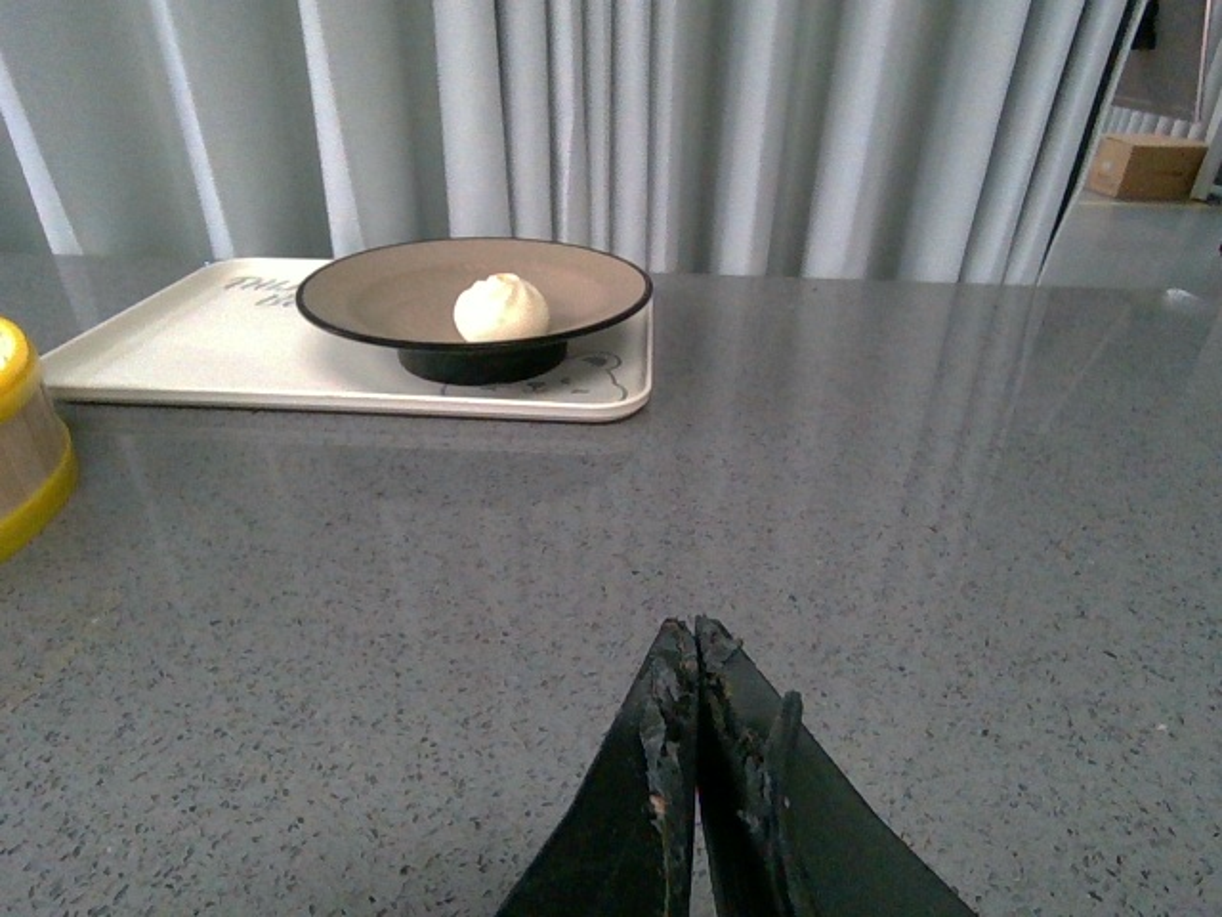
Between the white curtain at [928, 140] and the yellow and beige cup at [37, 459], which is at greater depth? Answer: My answer is the white curtain.
